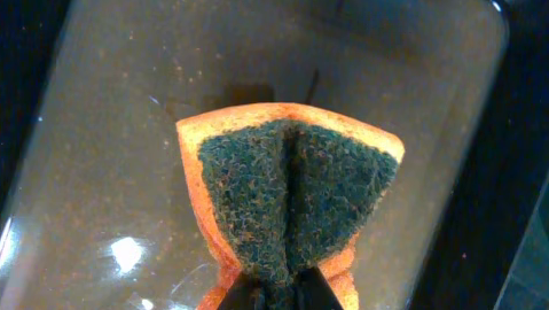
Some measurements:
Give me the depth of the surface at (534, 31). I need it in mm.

144 mm.

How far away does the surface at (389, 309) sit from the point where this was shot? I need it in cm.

16.8 cm.

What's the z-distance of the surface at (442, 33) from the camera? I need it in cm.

15.5 cm.

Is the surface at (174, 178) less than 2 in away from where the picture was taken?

No.

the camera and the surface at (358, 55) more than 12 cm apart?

Yes.

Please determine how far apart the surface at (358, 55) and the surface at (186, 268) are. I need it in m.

0.113 m.

